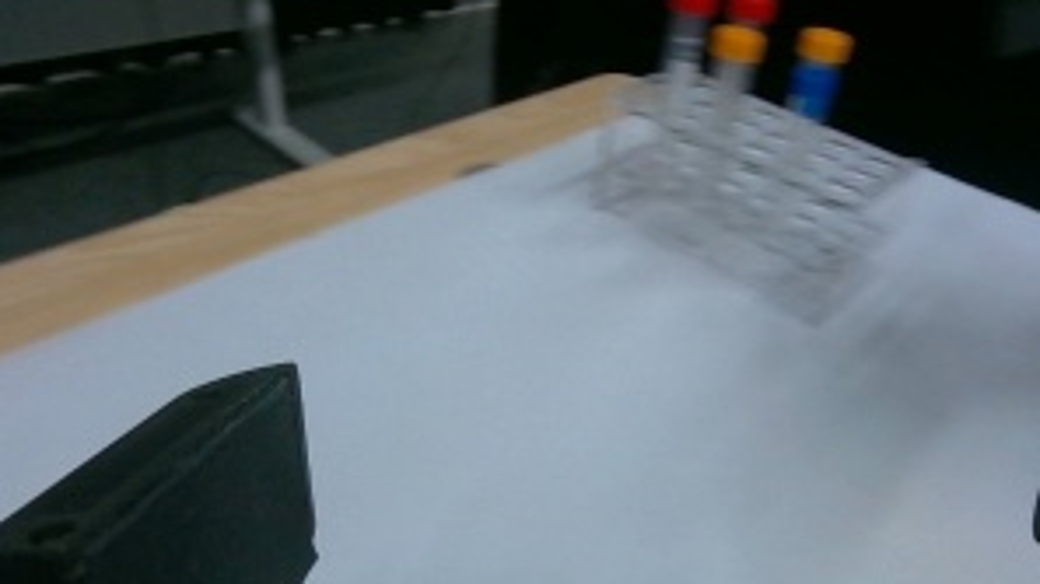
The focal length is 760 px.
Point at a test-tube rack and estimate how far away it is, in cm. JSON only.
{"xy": [740, 180], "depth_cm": 39.5}
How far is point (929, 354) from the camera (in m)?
0.394
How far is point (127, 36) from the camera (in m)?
1.473
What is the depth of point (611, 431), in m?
0.322
